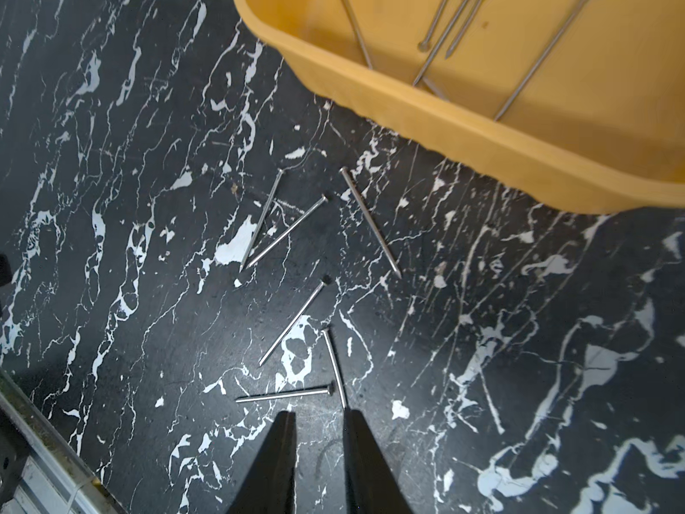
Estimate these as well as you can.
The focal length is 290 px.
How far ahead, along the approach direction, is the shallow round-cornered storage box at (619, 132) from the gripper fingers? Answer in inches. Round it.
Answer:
Around 4in.
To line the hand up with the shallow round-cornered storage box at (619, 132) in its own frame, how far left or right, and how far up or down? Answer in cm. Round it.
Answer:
Right 15cm, then up 8cm.
